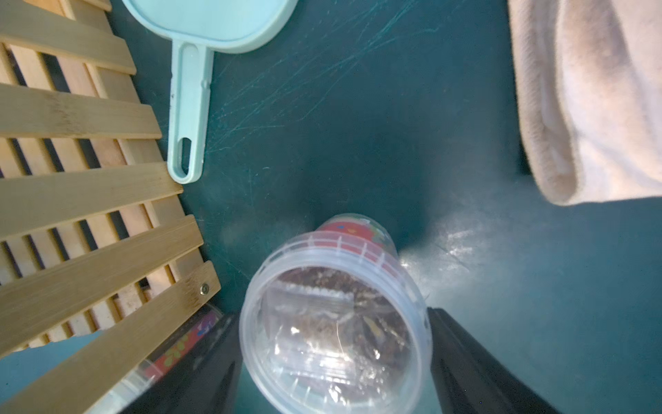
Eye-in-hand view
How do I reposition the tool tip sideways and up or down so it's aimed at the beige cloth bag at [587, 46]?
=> Right by 10.3 cm / up by 9.6 cm
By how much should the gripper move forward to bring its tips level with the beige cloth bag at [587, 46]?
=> 4.7 cm
